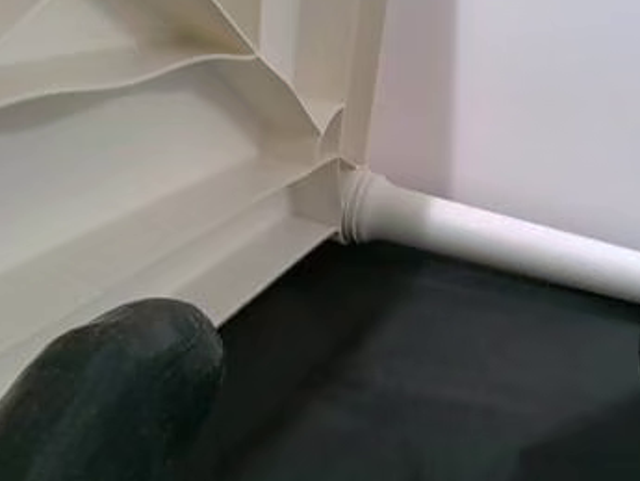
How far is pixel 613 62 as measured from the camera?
1.540 ft

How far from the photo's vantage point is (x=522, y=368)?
0.413 meters

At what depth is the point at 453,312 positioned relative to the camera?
1.520 feet

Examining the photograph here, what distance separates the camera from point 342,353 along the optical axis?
421 mm

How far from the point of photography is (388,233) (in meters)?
0.510

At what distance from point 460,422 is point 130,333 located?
0.316m

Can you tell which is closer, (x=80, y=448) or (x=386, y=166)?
(x=80, y=448)

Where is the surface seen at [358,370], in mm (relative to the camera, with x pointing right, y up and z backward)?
(22, -71, -410)

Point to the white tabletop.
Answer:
[58, 41]

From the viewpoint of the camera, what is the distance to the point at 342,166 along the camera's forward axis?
0.509m

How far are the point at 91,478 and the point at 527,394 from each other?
14.01 inches

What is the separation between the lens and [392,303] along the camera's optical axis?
469mm

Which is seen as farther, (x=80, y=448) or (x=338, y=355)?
(x=338, y=355)

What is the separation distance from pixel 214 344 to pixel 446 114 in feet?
1.452

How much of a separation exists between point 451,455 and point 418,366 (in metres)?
0.072

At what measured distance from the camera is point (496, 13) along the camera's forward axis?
19.38 inches

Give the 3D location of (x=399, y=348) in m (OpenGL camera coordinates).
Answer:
(0.046, -0.062, -0.430)
